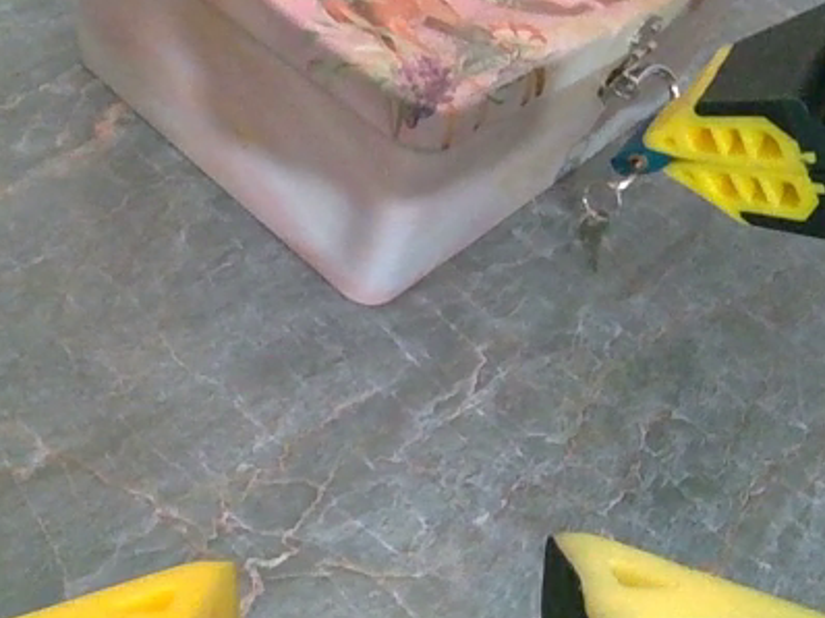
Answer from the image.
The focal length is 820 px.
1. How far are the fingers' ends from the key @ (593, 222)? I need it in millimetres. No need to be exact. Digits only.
263
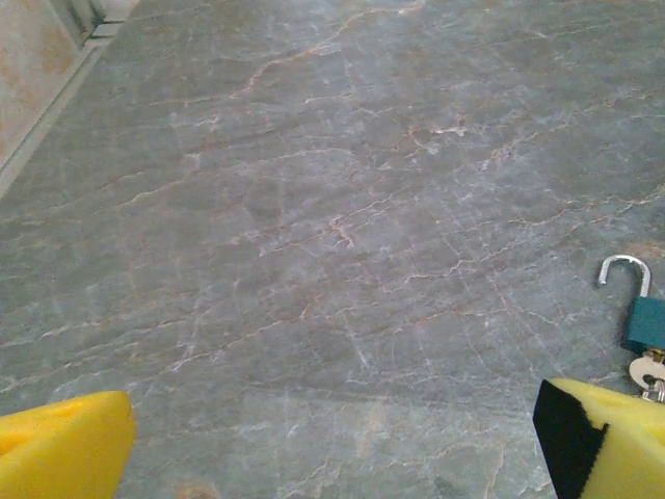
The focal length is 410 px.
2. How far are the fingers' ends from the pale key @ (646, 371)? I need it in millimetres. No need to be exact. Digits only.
152
